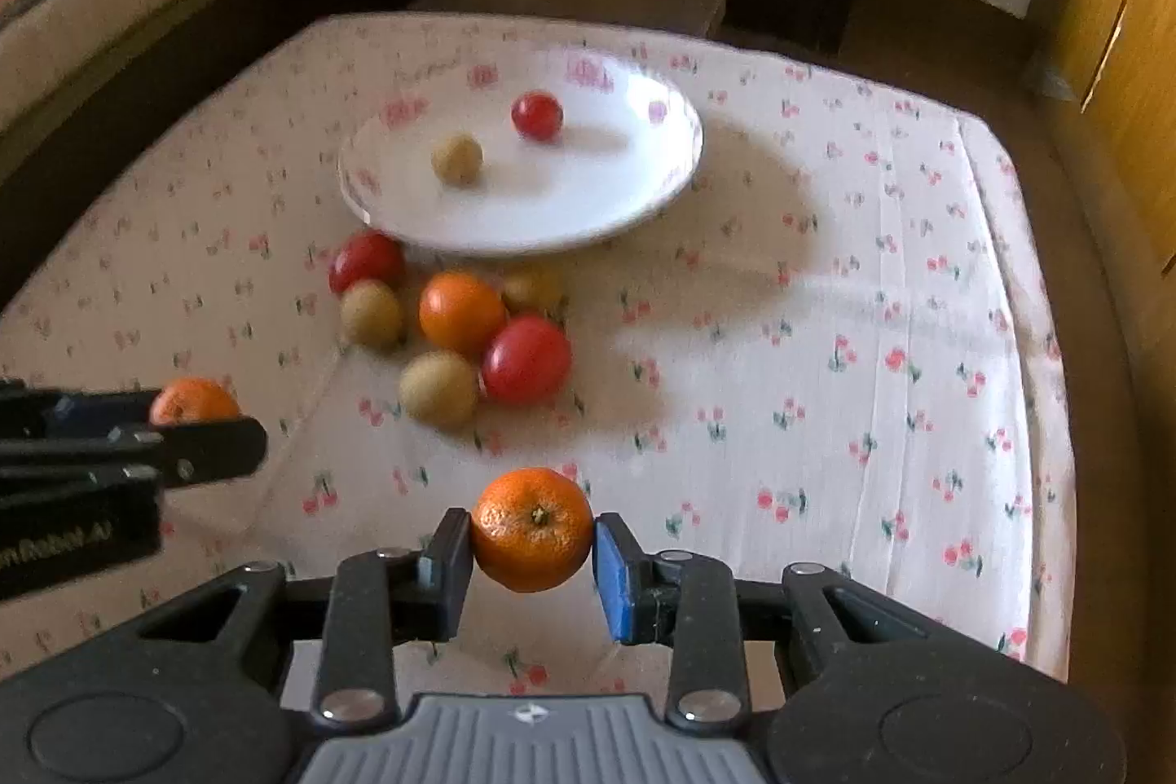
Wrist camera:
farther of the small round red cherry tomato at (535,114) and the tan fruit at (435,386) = small round red cherry tomato
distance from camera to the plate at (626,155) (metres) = 0.307
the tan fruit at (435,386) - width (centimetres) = 3.0
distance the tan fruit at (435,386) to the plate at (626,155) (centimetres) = 17.3
